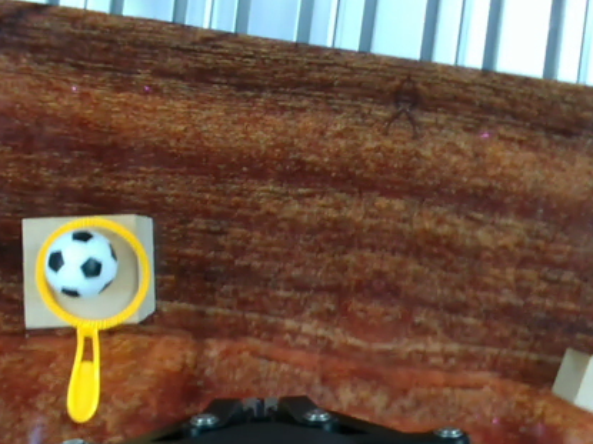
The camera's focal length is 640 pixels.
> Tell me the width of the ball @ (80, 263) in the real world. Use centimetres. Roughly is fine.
3
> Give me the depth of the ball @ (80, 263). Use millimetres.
316
